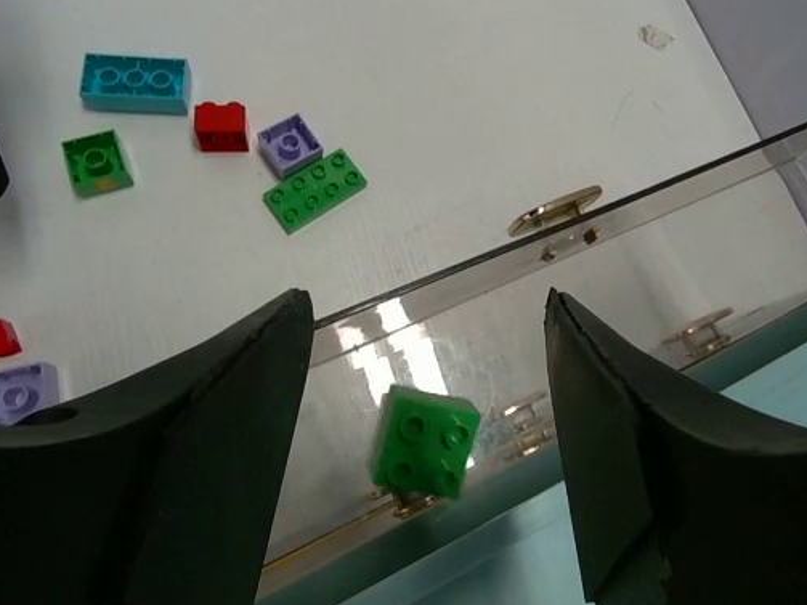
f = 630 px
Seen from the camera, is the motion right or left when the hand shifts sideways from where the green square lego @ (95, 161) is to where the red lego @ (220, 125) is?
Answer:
right
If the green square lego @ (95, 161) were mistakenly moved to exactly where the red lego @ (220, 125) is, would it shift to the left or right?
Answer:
right
